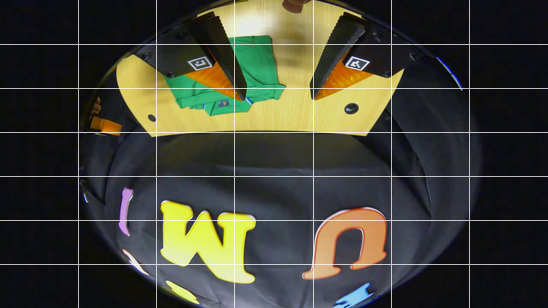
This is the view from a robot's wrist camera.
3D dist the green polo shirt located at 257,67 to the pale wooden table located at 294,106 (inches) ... 7.6
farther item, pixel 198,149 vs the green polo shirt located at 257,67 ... pixel 198,149
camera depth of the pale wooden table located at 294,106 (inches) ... 16.8
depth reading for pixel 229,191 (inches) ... 13.5
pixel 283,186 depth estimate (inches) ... 14.0
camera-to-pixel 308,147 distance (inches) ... 16.9
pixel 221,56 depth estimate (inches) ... 2.8
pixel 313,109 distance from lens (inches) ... 17.3
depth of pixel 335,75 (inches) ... 3.6
